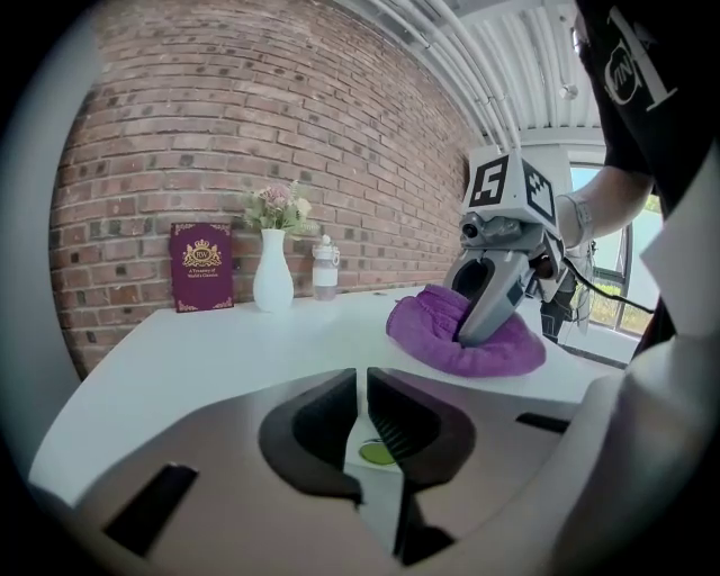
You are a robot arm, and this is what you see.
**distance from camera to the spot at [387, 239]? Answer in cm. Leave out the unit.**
78

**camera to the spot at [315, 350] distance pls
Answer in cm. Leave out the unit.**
26

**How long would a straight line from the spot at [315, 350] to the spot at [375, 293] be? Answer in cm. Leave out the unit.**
47

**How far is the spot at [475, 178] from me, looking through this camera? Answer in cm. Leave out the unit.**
15

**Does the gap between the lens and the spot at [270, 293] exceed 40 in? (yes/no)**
No

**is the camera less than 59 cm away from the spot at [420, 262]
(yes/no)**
No

